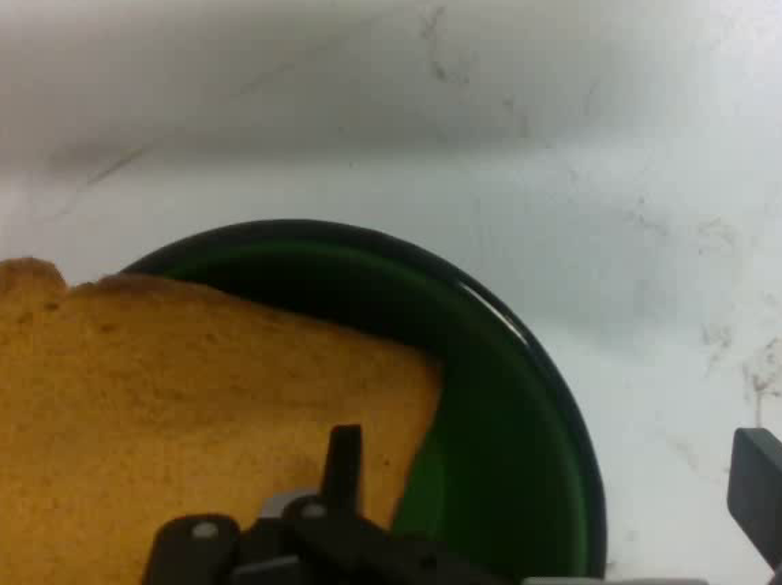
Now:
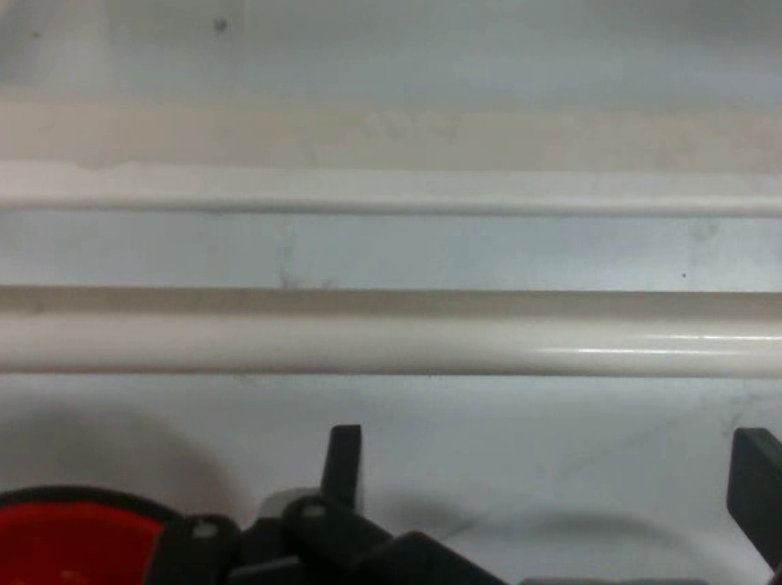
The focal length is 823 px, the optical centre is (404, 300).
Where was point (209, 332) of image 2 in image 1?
out of view
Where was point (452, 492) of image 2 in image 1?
[94, 140]
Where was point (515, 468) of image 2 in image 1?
[165, 108]
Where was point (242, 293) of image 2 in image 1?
out of view
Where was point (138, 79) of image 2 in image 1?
out of view
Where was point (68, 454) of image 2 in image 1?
out of view
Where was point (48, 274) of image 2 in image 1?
out of view
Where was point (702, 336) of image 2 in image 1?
out of view
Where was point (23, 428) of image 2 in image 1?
out of view
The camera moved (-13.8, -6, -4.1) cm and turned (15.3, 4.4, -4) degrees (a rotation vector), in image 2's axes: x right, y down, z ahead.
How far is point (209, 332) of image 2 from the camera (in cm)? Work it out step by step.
Same point in image 1: out of view, so can't triangulate
Depth ~ 19.1 cm
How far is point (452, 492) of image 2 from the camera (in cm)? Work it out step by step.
Same point in image 1: (94, 140)
Lens distortion: small
Corrected for the turn = (94, 140) rotated by (-15.3, -4.4, 4) degrees = (31, 337)
Parallax in x = 31 - 452 = -421 px
Pixels from centre = 31 - 404 = -373 px
Depth = (focal length * move right - pixels from centre * move ahead) / parallax = (823 * (-13.8) - (-373) * (-4.1)) / (-421) = (-11357.4 - 1529.3) / (-421) = -12886.7 / (-421) = 30.6 cm
